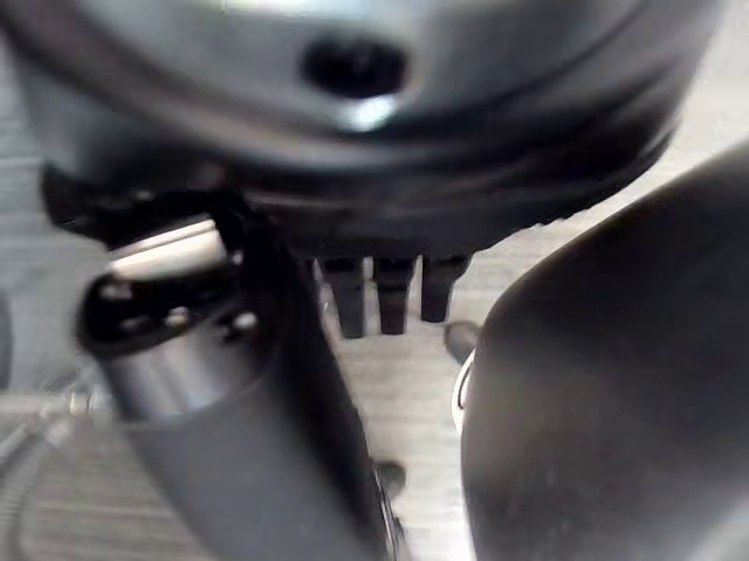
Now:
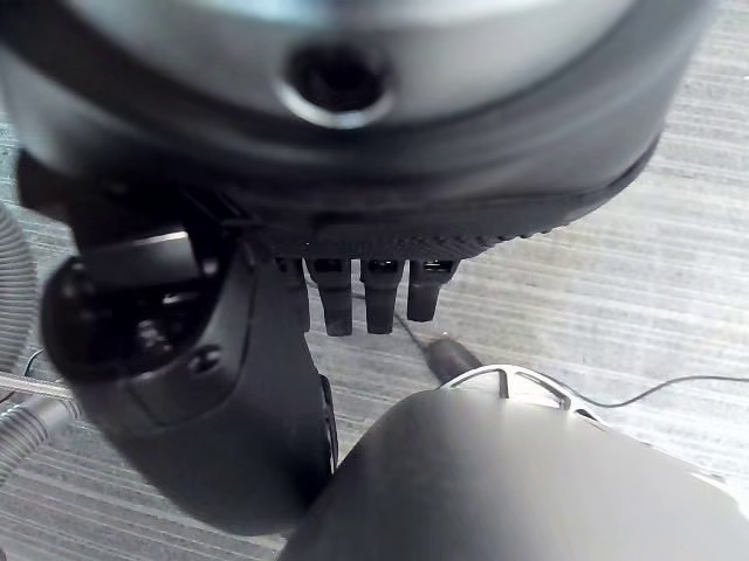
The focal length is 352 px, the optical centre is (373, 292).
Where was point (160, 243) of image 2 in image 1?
moved
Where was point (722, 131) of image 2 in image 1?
hidden
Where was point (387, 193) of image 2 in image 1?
on the gripper
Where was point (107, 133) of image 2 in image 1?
on the gripper
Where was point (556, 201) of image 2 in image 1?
on the gripper
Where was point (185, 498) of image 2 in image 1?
on the gripper
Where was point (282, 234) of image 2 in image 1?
on the gripper
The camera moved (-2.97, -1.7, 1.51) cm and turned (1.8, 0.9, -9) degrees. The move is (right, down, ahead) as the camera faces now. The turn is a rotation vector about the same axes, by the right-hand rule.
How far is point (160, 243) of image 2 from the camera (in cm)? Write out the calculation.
In image 1: it moved, so can't triangulate
Depth ≈ 5.4 cm
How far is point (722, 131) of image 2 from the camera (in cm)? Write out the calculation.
In image 1: hidden, so can't triangulate
Depth ≈ 51.7 cm
